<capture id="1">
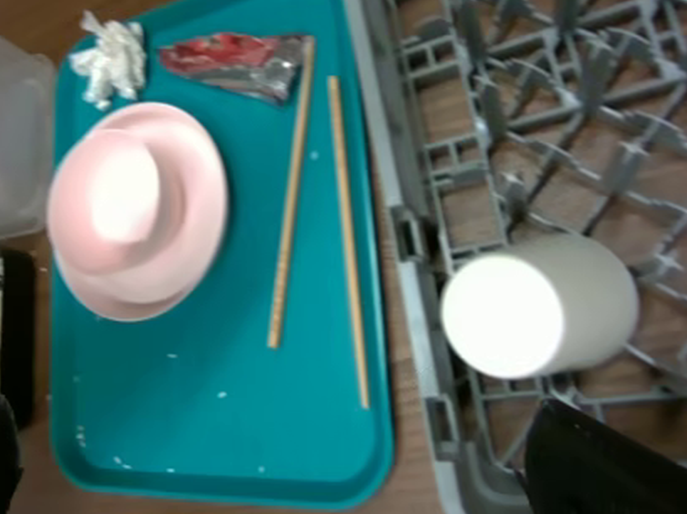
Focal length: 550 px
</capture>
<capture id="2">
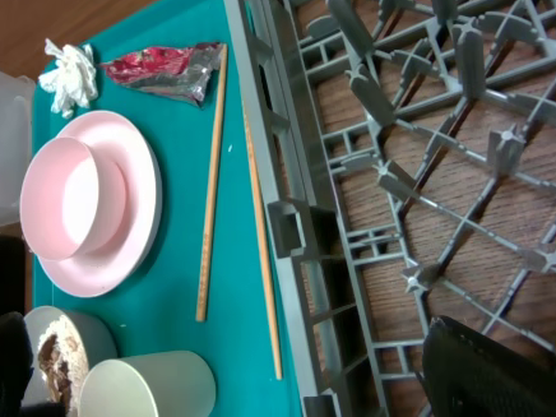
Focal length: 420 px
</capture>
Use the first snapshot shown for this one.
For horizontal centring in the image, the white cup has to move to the left.
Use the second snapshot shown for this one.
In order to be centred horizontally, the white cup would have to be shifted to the right.
